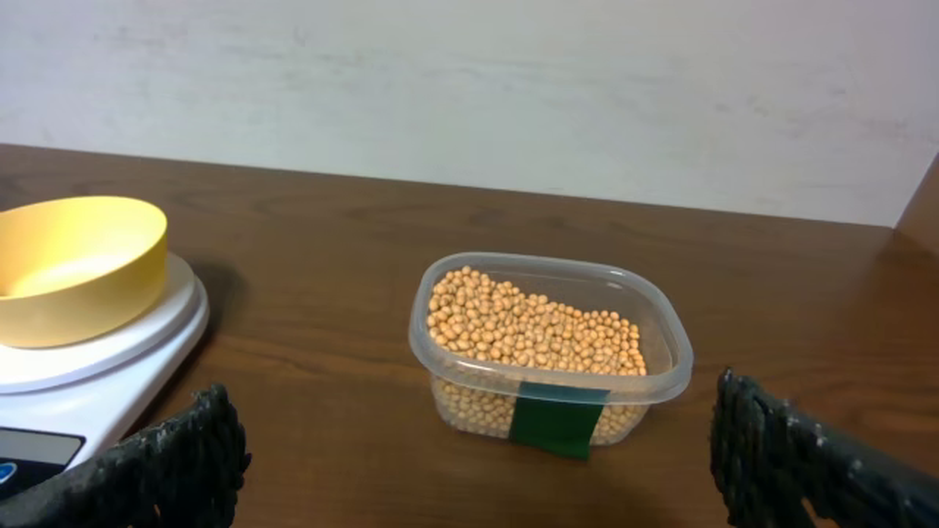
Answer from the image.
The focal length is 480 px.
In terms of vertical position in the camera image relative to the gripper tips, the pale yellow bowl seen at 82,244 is further up.
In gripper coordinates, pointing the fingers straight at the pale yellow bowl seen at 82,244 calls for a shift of 266 mm left and 53 mm down.
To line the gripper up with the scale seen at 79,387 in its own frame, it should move 220 mm left and 105 mm down.
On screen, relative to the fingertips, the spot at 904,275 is higher.
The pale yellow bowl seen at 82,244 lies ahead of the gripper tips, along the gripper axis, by 228 mm.
